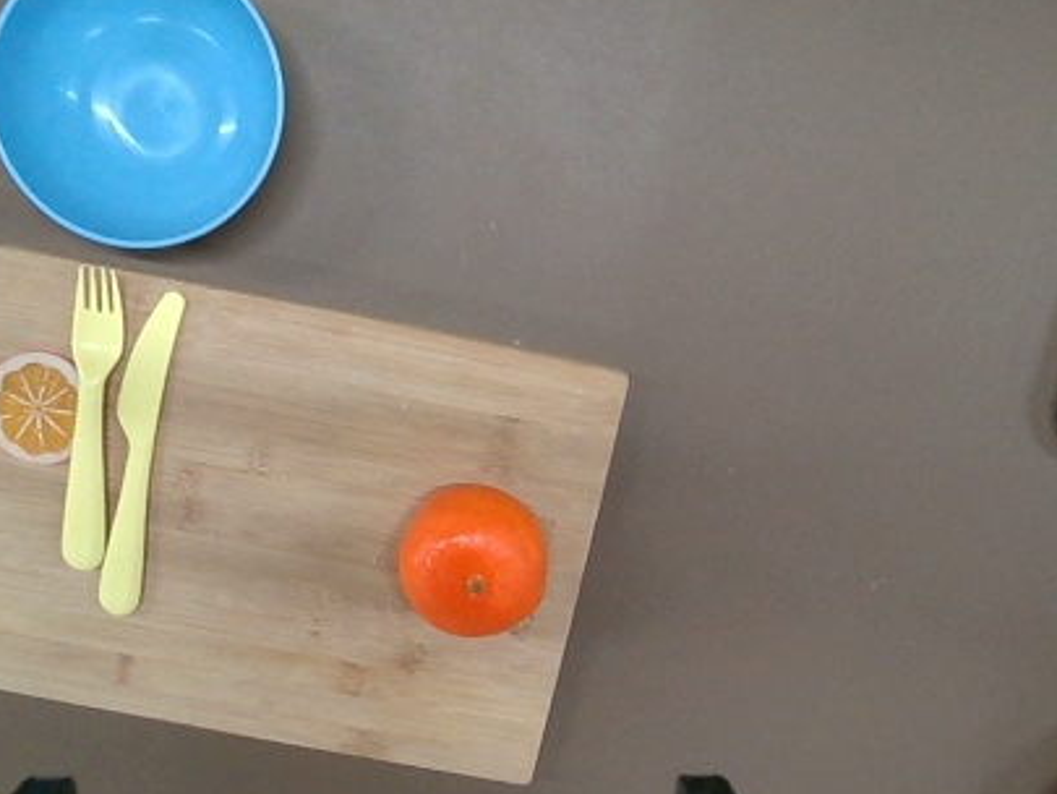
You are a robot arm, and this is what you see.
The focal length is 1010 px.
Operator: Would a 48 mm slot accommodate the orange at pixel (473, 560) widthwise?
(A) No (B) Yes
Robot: A
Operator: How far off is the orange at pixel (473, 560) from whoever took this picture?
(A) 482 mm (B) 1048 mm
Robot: A
